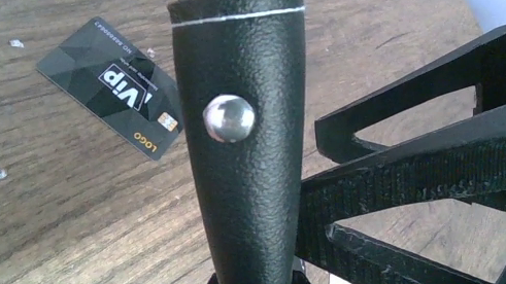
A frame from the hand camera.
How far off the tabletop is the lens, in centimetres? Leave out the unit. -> 22.5
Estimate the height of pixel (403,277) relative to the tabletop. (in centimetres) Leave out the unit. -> 16.1
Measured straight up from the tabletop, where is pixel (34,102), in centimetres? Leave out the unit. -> 0.0
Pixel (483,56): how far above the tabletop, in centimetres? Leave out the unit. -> 16.6
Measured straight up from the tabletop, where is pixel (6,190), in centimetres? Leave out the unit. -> 0.0
